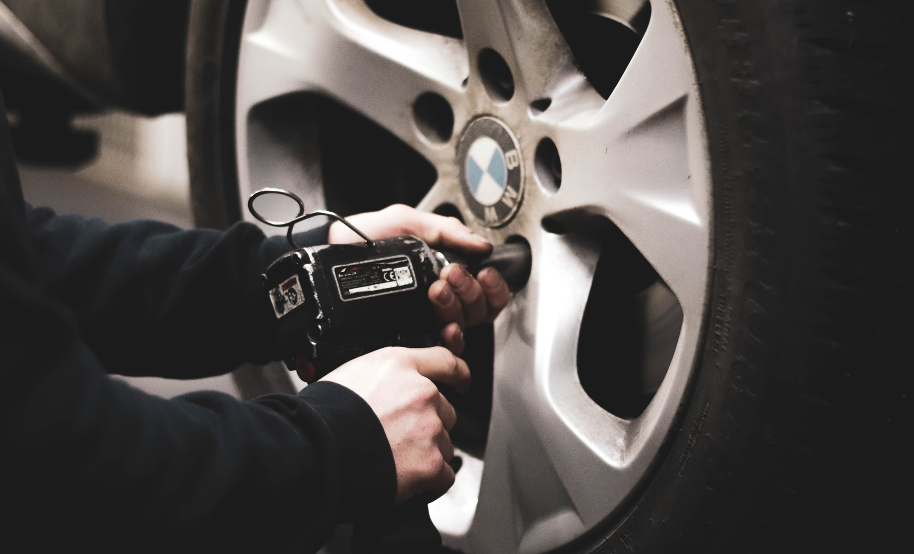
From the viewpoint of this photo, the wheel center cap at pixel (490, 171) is 72 centimeters away.
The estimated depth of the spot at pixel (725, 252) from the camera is 56 centimeters.
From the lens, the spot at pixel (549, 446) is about 67 centimeters away.
